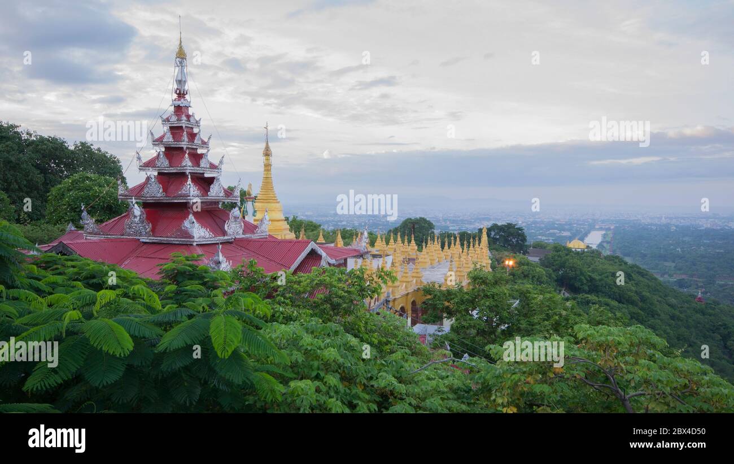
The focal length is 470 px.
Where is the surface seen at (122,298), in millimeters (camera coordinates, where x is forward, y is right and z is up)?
(8555, -4476, -1208)

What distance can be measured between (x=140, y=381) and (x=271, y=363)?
2.62 m

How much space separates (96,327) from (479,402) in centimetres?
681

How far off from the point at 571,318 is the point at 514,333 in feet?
8.38

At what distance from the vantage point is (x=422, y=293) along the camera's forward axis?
30125 mm

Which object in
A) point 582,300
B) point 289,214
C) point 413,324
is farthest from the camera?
point 289,214

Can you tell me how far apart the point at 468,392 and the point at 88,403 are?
6.88 m

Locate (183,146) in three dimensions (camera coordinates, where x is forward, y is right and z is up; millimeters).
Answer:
(23328, -9165, 4280)

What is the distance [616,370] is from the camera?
30.2ft

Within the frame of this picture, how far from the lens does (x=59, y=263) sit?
13008 mm

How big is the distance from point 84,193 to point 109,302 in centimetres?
3296

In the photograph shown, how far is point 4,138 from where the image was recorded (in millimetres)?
45594

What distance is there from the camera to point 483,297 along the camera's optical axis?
875 inches

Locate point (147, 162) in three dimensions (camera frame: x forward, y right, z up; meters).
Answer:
(23.31, -10.93, 3.46)

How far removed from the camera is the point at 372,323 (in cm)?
1376

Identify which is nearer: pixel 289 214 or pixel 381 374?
pixel 381 374

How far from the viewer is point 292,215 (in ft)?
249

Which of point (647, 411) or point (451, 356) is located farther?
point (451, 356)

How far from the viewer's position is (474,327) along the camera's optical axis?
2127cm

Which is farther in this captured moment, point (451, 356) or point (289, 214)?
point (289, 214)

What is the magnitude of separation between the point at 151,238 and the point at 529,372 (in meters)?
18.3

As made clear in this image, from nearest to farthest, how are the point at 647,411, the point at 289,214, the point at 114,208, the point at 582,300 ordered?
1. the point at 647,411
2. the point at 114,208
3. the point at 582,300
4. the point at 289,214

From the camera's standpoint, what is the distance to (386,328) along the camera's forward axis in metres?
14.0
